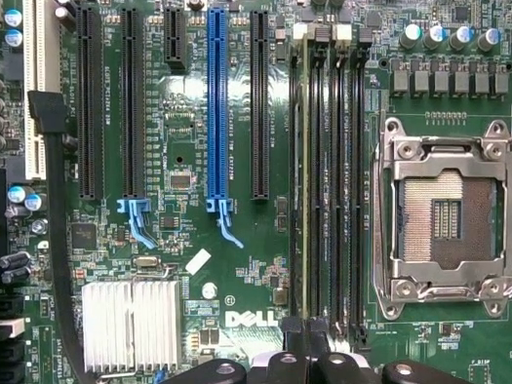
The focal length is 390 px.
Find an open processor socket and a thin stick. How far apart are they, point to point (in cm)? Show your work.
Open processor socket: pixel (448, 216), depth ≈ 19.6 cm
Thin stick: pixel (305, 168), depth ≈ 19.1 cm
Offset across the image ≈ 7.7 cm
Depth offset = 19.6 − 19.1 = 0.5 cm
Distance = √(offset across the image² + depth offset²) = √(7.7² + 0.5²) = 7.7 cm
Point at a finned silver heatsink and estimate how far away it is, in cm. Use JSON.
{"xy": [131, 325], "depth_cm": 18.3}
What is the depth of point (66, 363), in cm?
19.0
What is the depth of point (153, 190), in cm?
19.0
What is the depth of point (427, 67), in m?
0.195
